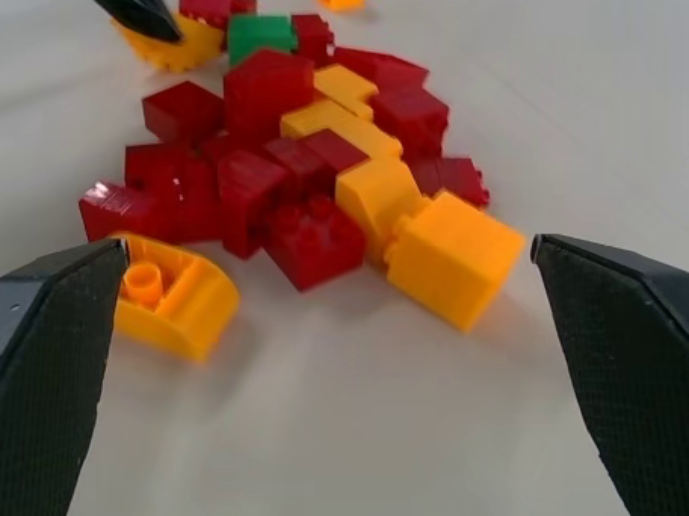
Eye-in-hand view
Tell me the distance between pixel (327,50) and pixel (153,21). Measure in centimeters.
10.3 centimeters
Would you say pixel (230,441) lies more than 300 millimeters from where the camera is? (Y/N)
N
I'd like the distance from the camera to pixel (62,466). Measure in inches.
2.9 inches
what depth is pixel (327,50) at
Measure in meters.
0.352 meters
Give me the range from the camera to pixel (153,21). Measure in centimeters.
30.4 centimeters
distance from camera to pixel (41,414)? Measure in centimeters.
6.7 centimeters
